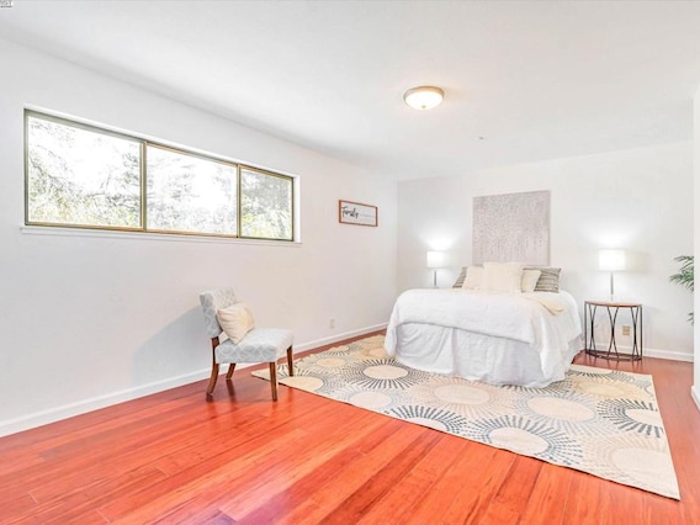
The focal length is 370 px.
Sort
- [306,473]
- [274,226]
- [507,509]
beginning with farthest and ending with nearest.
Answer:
[274,226], [306,473], [507,509]

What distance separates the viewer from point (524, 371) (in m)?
3.02

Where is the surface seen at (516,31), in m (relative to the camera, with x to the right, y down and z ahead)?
(0.95, -1.32, 2.06)

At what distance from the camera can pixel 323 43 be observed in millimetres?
2231

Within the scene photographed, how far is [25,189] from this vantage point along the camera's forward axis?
2447 mm

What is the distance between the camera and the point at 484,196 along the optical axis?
5176 millimetres

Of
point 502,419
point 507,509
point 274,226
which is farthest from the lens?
point 274,226

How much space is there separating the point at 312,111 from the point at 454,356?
2.58 meters

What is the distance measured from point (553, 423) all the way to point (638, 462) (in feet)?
1.66

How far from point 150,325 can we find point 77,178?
4.01 feet

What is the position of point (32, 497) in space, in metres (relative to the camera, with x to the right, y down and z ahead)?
(-1.46, 1.08, 1.74)

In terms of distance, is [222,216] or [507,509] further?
[222,216]

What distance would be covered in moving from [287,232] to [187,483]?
9.47ft

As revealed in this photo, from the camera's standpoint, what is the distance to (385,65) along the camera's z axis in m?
2.47

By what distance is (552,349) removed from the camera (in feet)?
9.54

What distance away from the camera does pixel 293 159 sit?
425 cm

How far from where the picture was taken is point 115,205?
2.90 meters

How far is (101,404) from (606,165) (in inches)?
220

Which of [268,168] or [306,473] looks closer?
[306,473]

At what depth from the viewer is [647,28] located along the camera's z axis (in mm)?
2009

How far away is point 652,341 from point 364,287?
3531mm

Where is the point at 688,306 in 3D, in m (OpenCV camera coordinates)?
(3.68, 0.48, 3.86)

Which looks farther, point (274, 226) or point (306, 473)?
point (274, 226)
